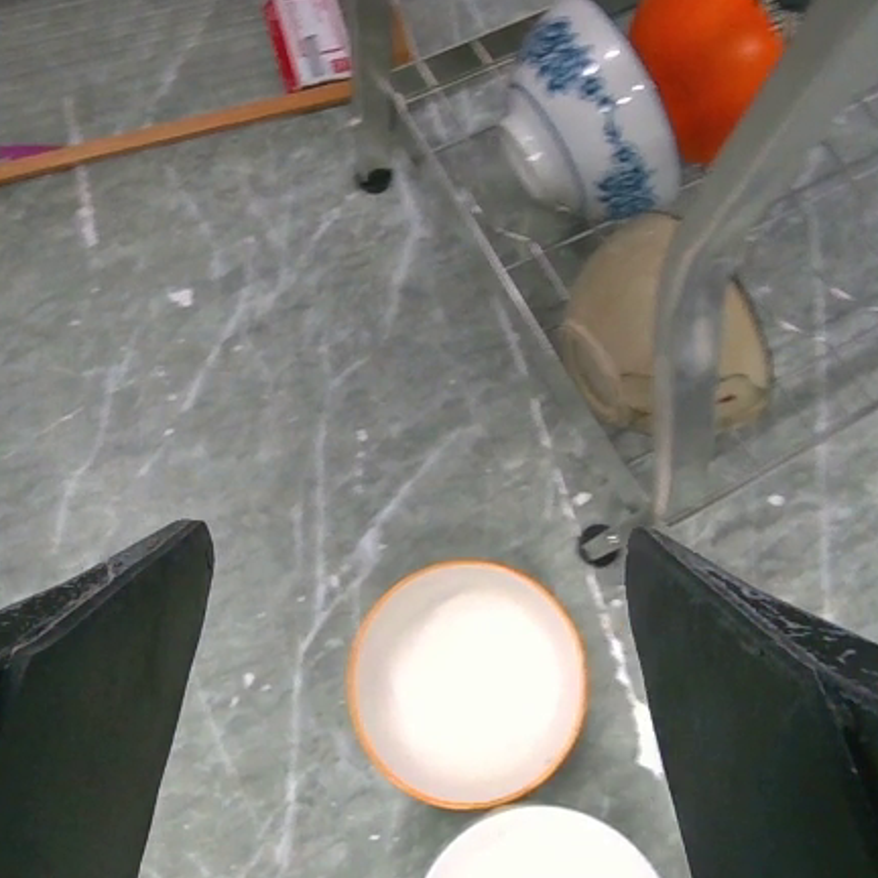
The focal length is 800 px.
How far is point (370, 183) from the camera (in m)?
0.49
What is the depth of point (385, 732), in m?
0.39
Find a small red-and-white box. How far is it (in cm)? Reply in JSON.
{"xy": [305, 21], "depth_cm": 49.1}
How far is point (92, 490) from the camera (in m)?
0.44
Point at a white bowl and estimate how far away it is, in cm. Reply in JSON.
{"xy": [590, 145], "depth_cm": 37.5}
